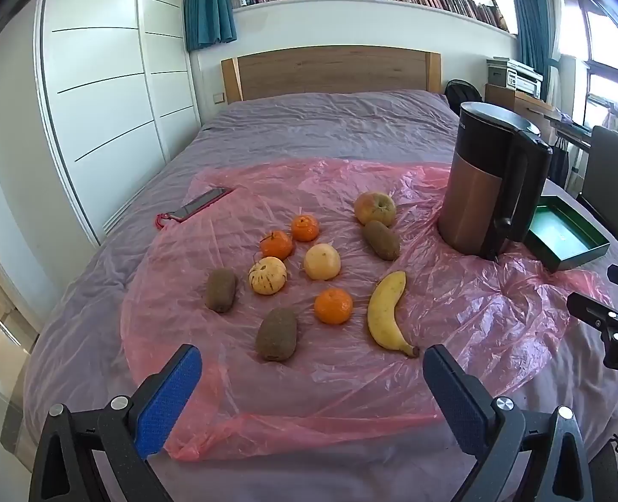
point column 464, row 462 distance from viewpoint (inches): 5.7
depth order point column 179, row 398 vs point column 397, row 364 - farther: point column 397, row 364
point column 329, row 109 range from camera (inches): 51.0
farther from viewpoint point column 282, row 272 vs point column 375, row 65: point column 375, row 65
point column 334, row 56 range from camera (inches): 56.3
